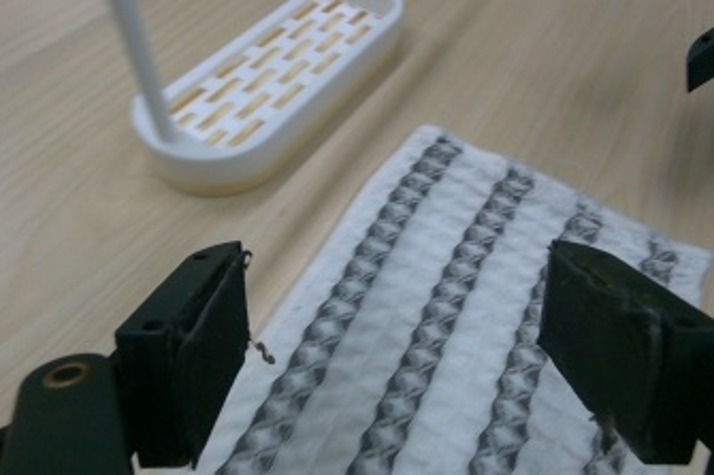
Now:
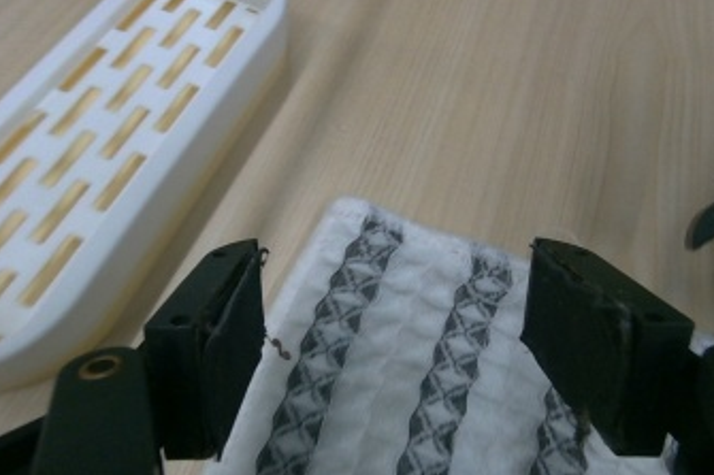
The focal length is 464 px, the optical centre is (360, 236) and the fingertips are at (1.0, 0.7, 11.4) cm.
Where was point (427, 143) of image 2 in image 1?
[486, 107]
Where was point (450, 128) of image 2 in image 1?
[504, 101]
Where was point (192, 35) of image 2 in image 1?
[339, 26]
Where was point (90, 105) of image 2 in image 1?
[274, 56]
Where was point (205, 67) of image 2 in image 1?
[345, 44]
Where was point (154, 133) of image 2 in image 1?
[311, 74]
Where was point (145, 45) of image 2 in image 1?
[310, 29]
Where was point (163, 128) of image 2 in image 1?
[316, 72]
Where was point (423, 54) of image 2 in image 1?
[490, 58]
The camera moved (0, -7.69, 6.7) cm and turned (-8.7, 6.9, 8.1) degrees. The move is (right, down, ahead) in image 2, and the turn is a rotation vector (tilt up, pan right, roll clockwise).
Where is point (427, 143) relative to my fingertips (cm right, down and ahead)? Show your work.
Match in image 1: (486, 107)
Lens distortion: small
With the camera's turn undone = (486, 107) rotated by (8.7, -6.9, -8.1) degrees = (408, 18)
Disparity in y = 18 − 143 = -125 px
Pixels from centre = 18 − 236 = -218 px
Depth = (focal length × move down − pixels from centre × move ahead) / disparity = (464 × (-7.69) − (-218) × 6.7) / (-125) = (-3568.16 − (-1460.6)) / (-125) = -2107.56 / (-125) = 16.9 cm
Right of the camera = (x − centre x) × depth / focal length = (427 − 360) × 16.9 / 464 = 2.4 cm
Down from the camera = (y − centre y) × depth / focal length = (143 − 236) × 16.9 / 464 = -3.4 cm
Offset = (right, down, depth) − fingertips = (2.4, -3.4, 16.9) − (1.0, 0.7, 11.4) = (1.4, -4.1, 5.5) cm
If I closed now, would that point be between the fingertips? no
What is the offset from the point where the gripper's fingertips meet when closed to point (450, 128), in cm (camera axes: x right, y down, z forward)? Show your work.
Match in image 1: (504, 101)
Lens distortion: small
With the camera's turn undone = (504, 101) rotated by (8.7, -6.9, -8.1) degrees = (426, 9)
Disparity in y = 9 − 128 = -119 px
Pixels from centre = 9 − 236 = -227 px
Depth = (focal length × move down − pixels from centre × move ahead) / disparity = (464 × (-7.69) − (-227) × 6.7) / (-119) = (-3568.16 − (-1520.9)) / (-119) = -2047.26 / (-119) = 17.2 cm
Right of the camera = (x − centre x) × depth / focal length = (450 − 360) × 17.2 / 464 = 3.3 cm
Down from the camera = (y − centre y) × depth / focal length = (128 − 236) × 17.2 / 464 = -4.0 cm
Offset = (right, down, depth) − fingertips = (3.3, -4.0, 17.2) − (1.0, 0.7, 11.4) = (2.3, -4.7, 5.8) cm
If I closed now, would that point be between the fingertips? no
